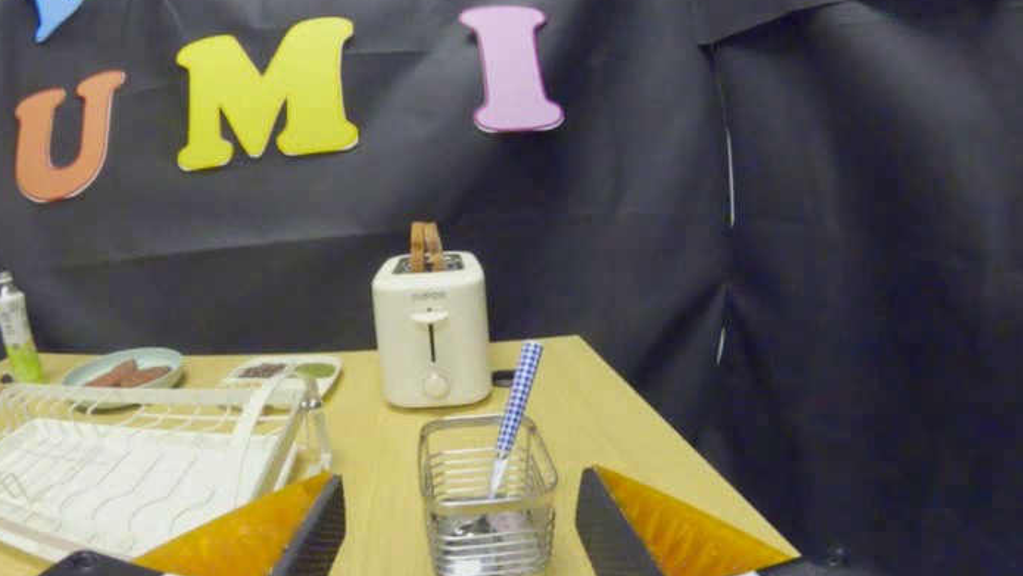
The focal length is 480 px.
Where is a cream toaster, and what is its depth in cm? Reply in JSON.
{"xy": [427, 296], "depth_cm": 48.7}
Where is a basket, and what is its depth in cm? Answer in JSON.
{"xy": [486, 529], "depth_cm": 22.5}
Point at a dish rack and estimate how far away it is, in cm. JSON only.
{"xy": [114, 470], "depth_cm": 31.5}
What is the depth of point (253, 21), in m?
0.70
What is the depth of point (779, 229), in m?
0.68
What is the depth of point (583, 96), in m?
0.80
